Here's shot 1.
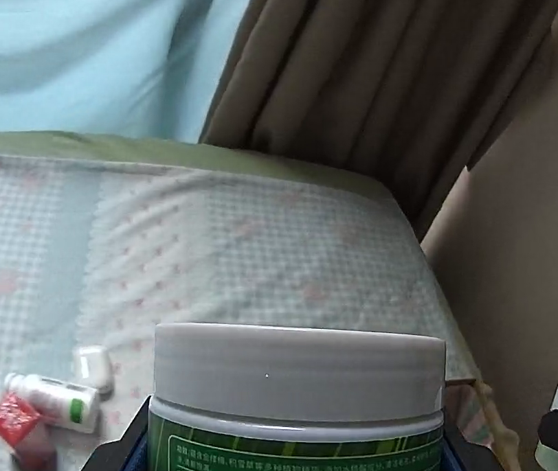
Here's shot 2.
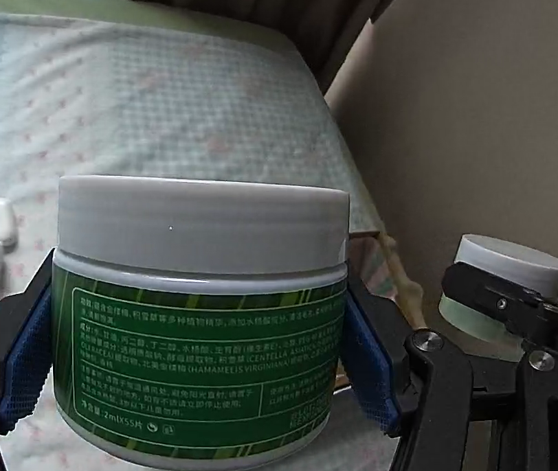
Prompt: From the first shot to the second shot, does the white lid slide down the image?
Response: no

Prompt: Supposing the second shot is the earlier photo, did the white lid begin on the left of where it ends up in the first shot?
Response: yes

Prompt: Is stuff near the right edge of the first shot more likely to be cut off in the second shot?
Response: no

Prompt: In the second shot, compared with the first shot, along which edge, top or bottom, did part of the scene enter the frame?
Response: bottom

